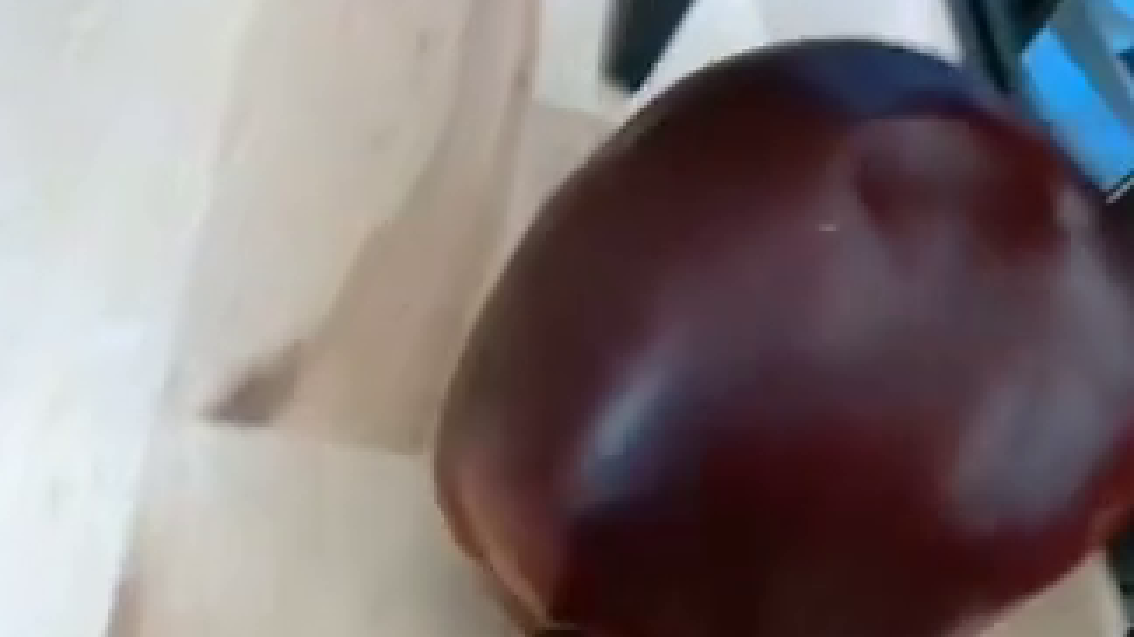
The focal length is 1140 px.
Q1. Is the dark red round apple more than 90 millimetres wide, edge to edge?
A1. No.

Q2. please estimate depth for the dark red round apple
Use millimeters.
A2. 101

